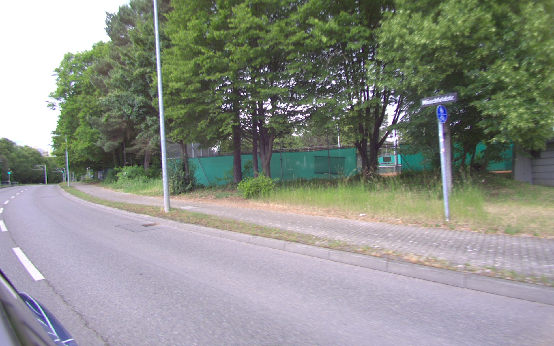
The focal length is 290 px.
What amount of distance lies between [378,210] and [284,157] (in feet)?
35.3

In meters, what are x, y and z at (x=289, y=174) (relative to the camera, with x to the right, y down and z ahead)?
(1.09, 0.16, 18.35)

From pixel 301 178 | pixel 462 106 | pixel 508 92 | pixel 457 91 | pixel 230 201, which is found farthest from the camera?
pixel 301 178

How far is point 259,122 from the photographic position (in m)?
13.9

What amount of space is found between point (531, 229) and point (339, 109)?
7995 millimetres

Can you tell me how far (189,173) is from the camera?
625 inches

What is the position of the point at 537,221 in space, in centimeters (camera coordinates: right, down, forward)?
(545, 99, 593)

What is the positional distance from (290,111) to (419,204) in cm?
618

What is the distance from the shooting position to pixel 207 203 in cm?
1238

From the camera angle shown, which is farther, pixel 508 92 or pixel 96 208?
pixel 96 208

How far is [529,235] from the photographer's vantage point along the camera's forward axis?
17.4 ft

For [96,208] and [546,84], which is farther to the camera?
[96,208]

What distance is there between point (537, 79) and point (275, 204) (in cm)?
776

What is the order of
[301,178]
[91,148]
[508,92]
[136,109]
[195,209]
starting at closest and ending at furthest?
[508,92] < [195,209] < [136,109] < [301,178] < [91,148]

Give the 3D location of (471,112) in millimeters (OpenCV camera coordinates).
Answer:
(6442, -1891, 9342)

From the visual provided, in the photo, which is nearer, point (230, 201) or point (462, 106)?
point (462, 106)

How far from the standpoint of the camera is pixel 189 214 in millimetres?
9391

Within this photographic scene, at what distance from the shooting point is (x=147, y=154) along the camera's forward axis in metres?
29.5

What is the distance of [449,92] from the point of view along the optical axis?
6555mm

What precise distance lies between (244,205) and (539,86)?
9.09 metres

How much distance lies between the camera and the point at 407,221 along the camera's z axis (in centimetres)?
689

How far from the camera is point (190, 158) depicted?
1856 cm

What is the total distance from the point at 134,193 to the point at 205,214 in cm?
1261
